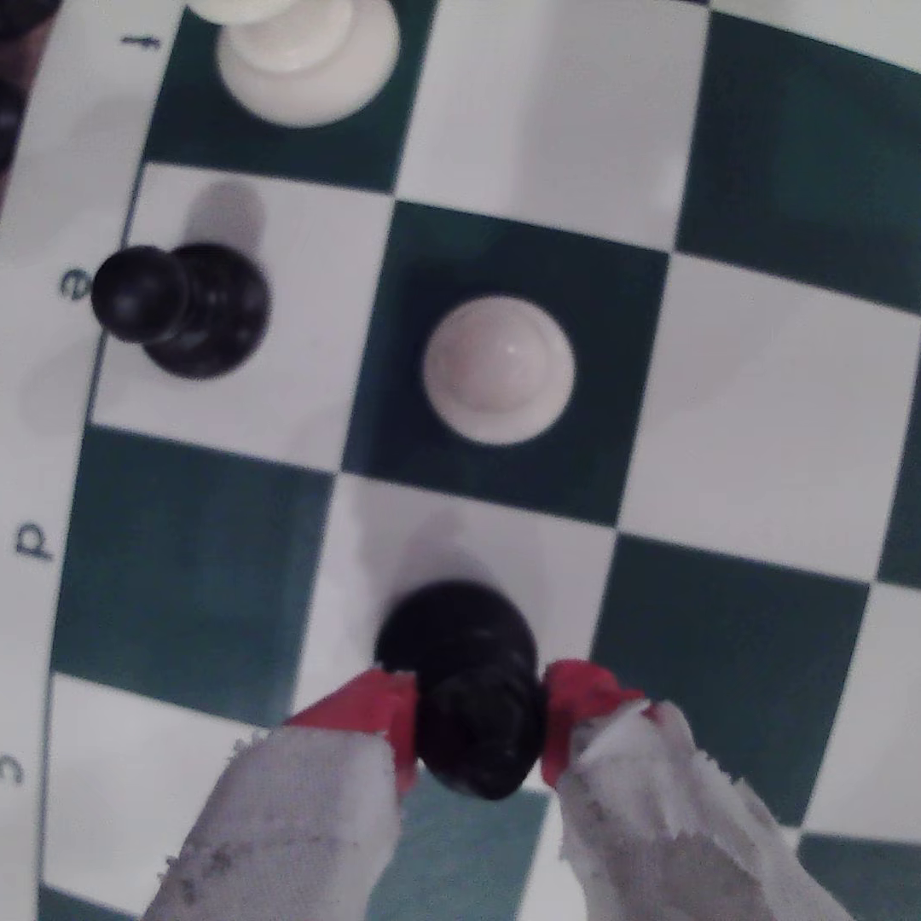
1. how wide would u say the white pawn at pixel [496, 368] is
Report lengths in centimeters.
Approximately 1.9cm.
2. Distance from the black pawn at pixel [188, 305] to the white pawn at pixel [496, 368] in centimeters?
~3.8cm
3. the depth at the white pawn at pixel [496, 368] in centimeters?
It's 12.8cm away.
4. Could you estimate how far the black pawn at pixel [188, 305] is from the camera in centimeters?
The camera is 11.5cm from the black pawn at pixel [188, 305].
